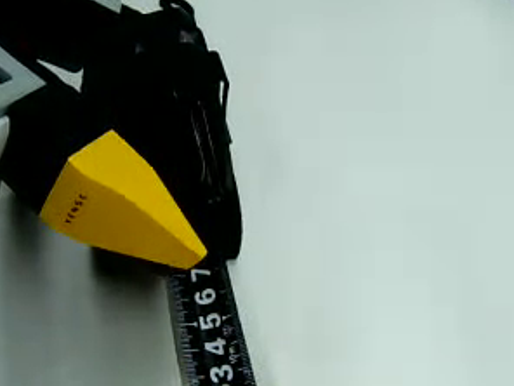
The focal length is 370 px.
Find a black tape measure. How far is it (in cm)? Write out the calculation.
Pixel: (214, 360)
Edges: (183, 373), (249, 357)
Span in the image = √((249 − 183)² + (373 − 357)²) = 68 px
Real span ≈ 2.2 cm
Depth = focal length × real span ÷ span in the image = 370 × 2.2 ÷ 68 = 12.0 cm
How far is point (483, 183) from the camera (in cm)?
16.4
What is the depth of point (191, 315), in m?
0.122
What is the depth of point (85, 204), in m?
0.095
